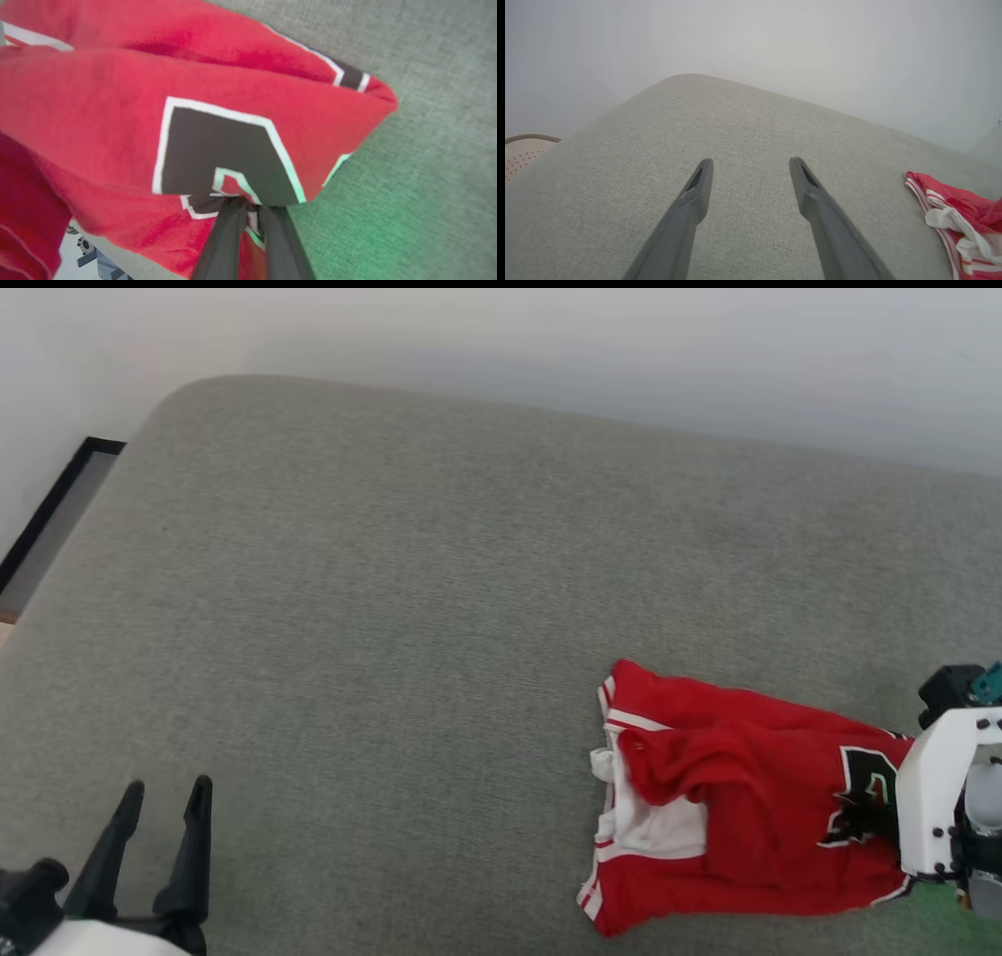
<question>What's the camera depth reading for the garment at x=959, y=221? Answer in centimeters. Format: JSON</question>
<answer>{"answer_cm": 21.2}</answer>
<question>What's the camera depth reading for the point at x=624, y=61? Answer in centimeters. Format: JSON</question>
<answer>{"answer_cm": 62.5}</answer>
<question>What's the camera depth reading for the point at x=894, y=143? Answer in centimeters. Format: JSON</question>
<answer>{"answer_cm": 35.1}</answer>
<question>What's the camera depth reading for the point at x=904, y=245? Answer in centimeters. Format: JSON</question>
<answer>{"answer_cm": 19.8}</answer>
<question>What's the camera depth reading for the point at x=918, y=219? Answer in centimeters. Format: JSON</question>
<answer>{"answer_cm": 22.7}</answer>
